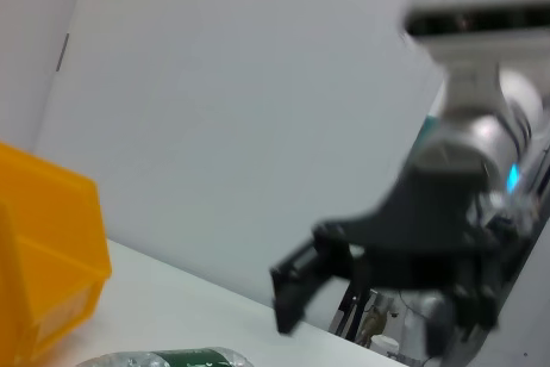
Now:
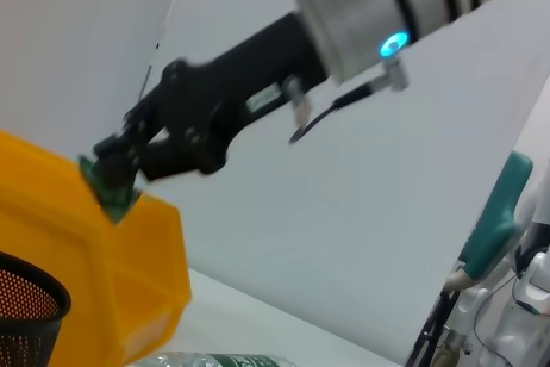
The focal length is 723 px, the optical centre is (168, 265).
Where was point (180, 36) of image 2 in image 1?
[96, 4]
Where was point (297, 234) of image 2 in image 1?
[221, 205]
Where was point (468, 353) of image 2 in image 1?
[395, 315]
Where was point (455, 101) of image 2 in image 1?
[370, 68]
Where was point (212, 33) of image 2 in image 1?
[129, 1]
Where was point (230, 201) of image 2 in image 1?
[154, 174]
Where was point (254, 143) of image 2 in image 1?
[175, 114]
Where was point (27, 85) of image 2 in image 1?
out of view
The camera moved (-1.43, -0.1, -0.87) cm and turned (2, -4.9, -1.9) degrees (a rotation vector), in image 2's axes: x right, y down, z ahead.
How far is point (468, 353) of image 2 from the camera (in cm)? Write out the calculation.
Match in image 1: (395, 315)
Lens distortion: small
With the camera's turn undone = (395, 315) rotated by (-2, 4.9, 1.9) degrees = (464, 351)
Disparity in x = 464 - 468 = -4 px, too small to triangulate
Depth ≈ 224.3 cm
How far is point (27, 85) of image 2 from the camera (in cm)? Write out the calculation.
Match in image 1: out of view, so can't triangulate
Depth ≈ 63.8 cm
